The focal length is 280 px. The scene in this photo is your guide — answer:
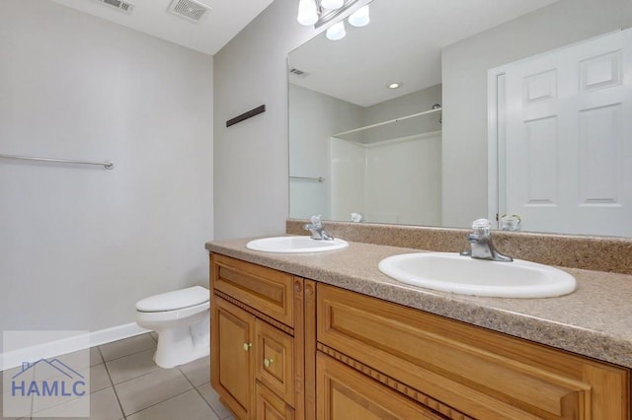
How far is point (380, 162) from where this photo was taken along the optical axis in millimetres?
1346

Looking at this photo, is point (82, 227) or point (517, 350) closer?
point (517, 350)

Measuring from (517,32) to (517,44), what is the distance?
0.14 feet

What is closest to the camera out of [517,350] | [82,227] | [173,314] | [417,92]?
[517,350]

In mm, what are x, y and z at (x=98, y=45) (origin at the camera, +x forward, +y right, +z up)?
(1957, -1521, 1149)

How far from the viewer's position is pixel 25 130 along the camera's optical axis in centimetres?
172

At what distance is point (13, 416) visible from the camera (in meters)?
1.31

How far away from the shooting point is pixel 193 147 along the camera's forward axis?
2412mm

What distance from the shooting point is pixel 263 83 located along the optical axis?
195 centimetres

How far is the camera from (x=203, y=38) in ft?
7.34

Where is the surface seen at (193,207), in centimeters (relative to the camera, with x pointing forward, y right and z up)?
(242, -106, 2)

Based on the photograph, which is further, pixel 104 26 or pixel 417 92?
pixel 104 26

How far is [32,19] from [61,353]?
84.2 inches

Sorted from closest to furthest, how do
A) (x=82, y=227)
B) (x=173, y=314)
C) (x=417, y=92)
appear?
(x=417, y=92) < (x=173, y=314) < (x=82, y=227)

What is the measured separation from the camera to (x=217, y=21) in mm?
2012

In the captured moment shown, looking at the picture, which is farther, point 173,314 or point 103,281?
point 103,281

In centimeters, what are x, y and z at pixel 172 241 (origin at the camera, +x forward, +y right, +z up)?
(231, -118, -26)

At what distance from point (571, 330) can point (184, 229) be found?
2.46 m

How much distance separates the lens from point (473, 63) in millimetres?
1047

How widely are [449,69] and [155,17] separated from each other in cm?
202

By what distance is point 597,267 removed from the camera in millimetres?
759

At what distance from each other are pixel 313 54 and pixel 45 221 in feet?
6.47

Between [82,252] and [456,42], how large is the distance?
2481mm
